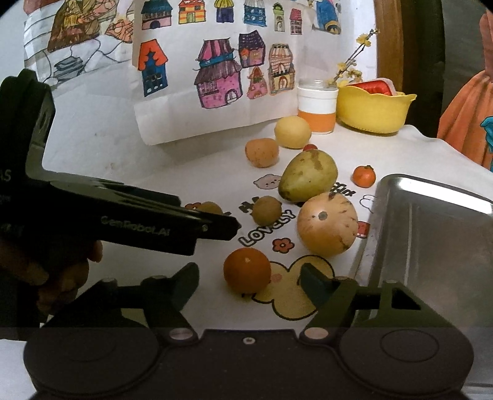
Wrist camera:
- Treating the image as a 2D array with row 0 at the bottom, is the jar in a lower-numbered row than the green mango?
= no
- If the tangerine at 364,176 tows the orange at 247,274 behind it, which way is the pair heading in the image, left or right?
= right
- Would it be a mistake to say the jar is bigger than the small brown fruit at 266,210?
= no
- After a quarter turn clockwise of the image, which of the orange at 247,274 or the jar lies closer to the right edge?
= the jar
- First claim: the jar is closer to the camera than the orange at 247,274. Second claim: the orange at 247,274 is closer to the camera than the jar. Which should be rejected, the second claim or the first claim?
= the first claim
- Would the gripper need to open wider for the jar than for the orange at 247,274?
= yes
